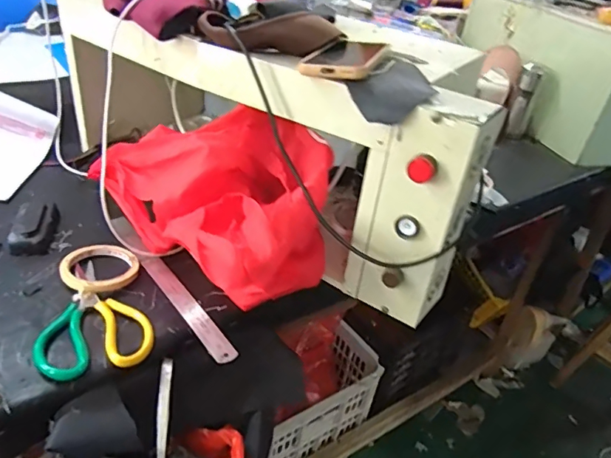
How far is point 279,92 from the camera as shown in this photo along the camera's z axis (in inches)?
22.86

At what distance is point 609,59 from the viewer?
3.313 ft

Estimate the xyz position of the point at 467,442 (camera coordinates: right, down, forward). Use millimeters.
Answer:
(426, 563, 1289)

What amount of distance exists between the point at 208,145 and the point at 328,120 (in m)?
0.160

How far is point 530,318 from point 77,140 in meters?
1.240

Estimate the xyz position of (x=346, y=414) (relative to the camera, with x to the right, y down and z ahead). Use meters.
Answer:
(0.090, 0.414, 1.090)

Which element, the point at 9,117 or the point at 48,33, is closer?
the point at 9,117

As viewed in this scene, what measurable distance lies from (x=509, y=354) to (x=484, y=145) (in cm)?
113.5

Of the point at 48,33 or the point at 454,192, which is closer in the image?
the point at 454,192

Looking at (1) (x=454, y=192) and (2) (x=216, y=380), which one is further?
(2) (x=216, y=380)

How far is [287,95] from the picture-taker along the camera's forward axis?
571 mm

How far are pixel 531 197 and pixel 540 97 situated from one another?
330 mm

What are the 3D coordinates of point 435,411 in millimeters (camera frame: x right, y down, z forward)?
(358, 502, 1349)

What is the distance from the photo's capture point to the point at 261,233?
21.04 inches

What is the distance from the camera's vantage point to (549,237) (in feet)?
3.893

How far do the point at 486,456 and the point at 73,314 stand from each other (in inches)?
44.09

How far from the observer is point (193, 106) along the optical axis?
1.066m

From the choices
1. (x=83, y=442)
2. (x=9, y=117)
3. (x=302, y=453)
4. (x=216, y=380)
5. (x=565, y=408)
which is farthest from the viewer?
(x=565, y=408)

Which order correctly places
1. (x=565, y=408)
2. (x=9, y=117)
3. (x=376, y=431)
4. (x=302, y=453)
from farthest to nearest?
(x=565, y=408) → (x=376, y=431) → (x=302, y=453) → (x=9, y=117)

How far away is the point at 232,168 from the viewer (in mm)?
630

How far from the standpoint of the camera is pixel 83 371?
1.657ft

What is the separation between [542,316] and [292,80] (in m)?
1.202

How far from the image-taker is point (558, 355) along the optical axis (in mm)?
1584
